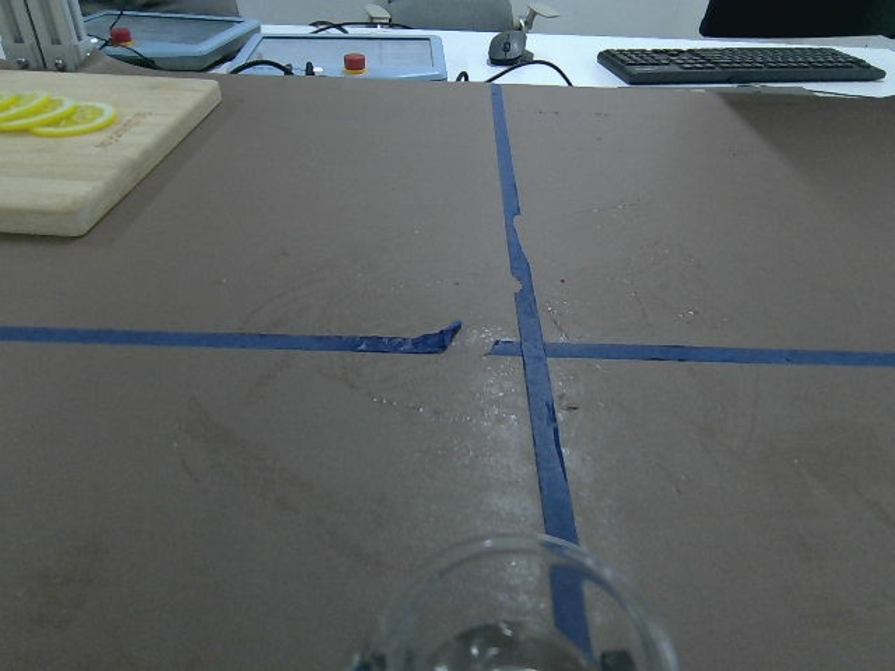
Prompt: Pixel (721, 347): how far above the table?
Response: Around 0.000 m.

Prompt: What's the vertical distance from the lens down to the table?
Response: Around 0.179 m.

